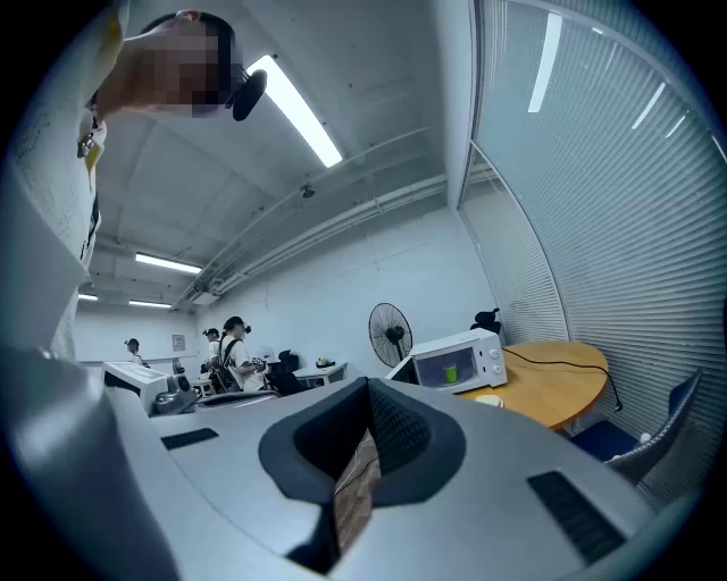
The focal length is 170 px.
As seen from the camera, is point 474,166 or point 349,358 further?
point 349,358

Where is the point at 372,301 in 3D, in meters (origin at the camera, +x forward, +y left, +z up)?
(2.835, -0.138, -0.203)

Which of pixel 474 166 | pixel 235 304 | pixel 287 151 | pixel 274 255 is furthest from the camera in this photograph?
pixel 235 304

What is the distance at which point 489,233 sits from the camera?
5.362 ft

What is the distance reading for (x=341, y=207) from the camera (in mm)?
3077

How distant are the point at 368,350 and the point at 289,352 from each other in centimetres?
166.4

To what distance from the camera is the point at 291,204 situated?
3.07 meters

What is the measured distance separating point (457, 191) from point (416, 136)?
1242 mm

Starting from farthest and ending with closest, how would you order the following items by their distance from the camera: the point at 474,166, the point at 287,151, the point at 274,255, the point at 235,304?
the point at 235,304, the point at 274,255, the point at 287,151, the point at 474,166

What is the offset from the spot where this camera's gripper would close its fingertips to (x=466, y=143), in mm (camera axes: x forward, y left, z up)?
(1075, -993, 1458)

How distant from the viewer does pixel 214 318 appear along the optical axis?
4.59 metres

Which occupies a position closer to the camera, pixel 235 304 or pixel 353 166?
pixel 353 166

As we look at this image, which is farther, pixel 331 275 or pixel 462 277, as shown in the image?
pixel 331 275

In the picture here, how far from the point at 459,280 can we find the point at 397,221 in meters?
1.48

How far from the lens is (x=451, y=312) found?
2350 mm

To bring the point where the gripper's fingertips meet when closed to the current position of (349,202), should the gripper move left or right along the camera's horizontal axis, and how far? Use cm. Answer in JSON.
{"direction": "left", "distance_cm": 26.9}

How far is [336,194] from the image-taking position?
121.59 inches

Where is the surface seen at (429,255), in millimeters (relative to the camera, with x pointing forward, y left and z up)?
(2587, -1058, 534)

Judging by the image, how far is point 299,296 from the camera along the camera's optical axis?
133.28 inches

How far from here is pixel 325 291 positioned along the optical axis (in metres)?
3.18

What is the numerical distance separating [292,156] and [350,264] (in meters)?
2.18

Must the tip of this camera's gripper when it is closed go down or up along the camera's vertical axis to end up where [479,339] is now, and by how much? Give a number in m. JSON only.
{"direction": "down", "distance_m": 0.199}

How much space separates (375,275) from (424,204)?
1552mm

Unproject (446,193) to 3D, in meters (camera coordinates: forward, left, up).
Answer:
(2.384, -1.350, 1.557)

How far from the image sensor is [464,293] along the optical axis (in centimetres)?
231.0

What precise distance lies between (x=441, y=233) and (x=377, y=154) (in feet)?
5.61

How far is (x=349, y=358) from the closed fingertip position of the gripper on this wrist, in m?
2.97
